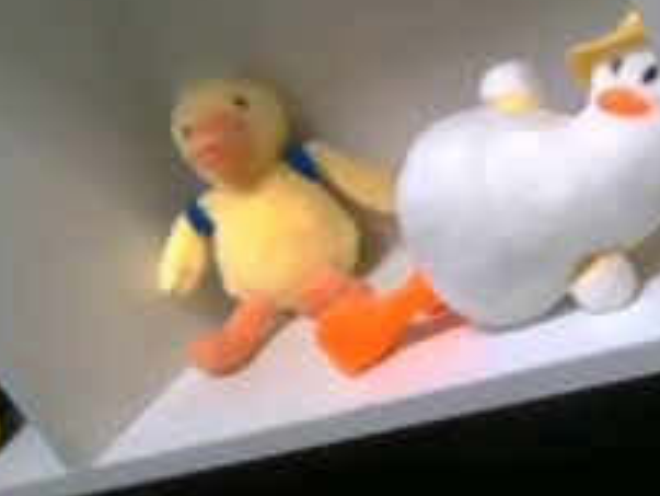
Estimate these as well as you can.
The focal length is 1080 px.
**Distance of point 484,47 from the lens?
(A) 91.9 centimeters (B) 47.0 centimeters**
(B) 47.0 centimeters

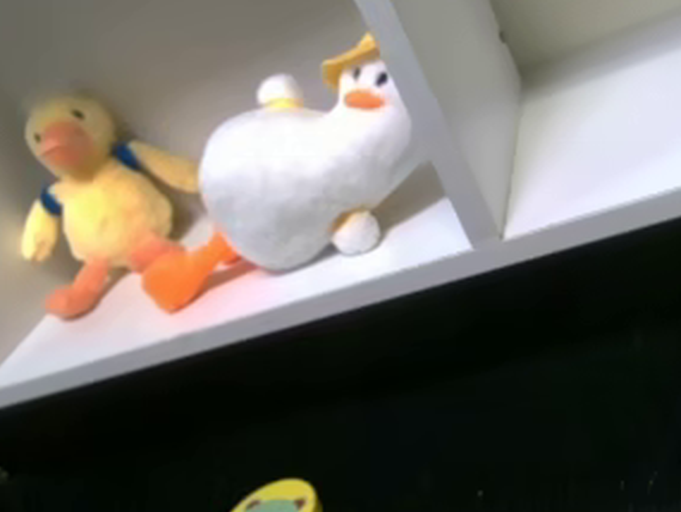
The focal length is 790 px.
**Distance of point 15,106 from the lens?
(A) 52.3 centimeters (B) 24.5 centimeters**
(A) 52.3 centimeters

